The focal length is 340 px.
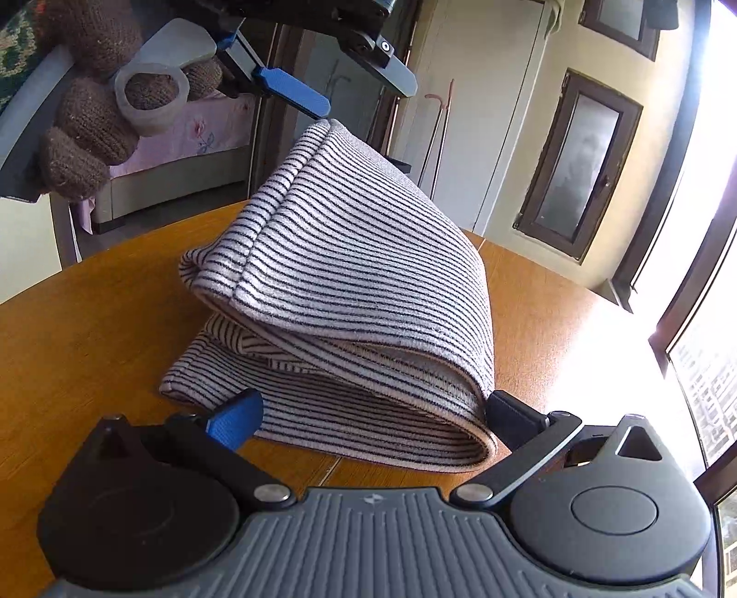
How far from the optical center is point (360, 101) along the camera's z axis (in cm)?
171.1

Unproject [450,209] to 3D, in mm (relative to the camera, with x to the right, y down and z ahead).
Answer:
(437, -606, 1911)

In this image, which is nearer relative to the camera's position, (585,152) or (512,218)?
(585,152)

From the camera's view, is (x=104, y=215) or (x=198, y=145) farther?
(x=198, y=145)

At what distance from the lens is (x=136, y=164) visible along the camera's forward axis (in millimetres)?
1143

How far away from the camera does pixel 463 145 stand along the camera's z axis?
1696mm

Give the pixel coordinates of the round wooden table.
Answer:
(91,313)

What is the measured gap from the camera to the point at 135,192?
4.030 ft

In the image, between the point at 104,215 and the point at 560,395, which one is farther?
the point at 104,215

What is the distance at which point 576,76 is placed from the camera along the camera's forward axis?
126.0 centimetres

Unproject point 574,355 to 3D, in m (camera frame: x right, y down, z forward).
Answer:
(0.212, 0.045, 0.320)

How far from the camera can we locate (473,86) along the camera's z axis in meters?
1.507

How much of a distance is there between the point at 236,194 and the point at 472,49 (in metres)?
1.561

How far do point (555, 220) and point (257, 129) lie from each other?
5.316ft

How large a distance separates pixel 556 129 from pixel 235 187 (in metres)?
1.884

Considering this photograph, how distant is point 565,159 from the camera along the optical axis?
1540 millimetres

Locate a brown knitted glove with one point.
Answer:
(88, 120)

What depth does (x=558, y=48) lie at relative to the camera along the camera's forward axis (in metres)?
1.213

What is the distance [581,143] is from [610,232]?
1.738ft
